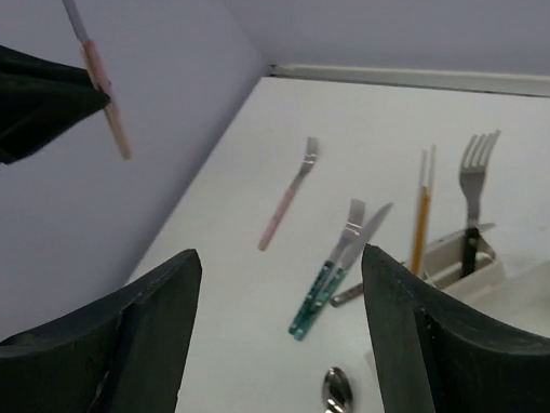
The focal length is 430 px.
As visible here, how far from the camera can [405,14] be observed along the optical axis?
64.2 centimetres

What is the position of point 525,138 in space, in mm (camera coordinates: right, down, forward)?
(337, -91, 552)

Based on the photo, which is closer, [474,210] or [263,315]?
[474,210]

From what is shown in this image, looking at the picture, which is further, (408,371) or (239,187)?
(239,187)

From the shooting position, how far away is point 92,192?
2.625 ft

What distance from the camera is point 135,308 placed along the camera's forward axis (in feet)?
0.304

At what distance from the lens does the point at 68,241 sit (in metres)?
0.796

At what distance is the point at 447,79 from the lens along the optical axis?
686 millimetres

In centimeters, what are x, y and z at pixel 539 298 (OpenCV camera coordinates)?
(27.4, 9.6, 42.6)

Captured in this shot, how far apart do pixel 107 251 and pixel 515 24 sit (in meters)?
0.792

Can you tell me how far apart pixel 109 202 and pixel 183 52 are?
0.326 m

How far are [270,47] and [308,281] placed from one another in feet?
1.866

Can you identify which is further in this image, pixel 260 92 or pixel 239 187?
pixel 260 92

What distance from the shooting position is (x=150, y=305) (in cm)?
10.0

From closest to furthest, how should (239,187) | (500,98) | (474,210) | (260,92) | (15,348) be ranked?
(15,348)
(474,210)
(500,98)
(239,187)
(260,92)

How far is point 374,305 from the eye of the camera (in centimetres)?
12.6

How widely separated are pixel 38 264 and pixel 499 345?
2.766ft

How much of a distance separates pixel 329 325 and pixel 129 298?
0.505 metres

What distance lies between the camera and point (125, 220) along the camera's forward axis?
33.95 inches

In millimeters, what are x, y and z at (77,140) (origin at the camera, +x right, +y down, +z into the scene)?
(-345, -116, 757)

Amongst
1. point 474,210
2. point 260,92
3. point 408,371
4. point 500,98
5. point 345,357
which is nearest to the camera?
point 408,371

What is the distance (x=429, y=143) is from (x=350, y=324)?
0.294 metres

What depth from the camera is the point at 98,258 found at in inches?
33.29
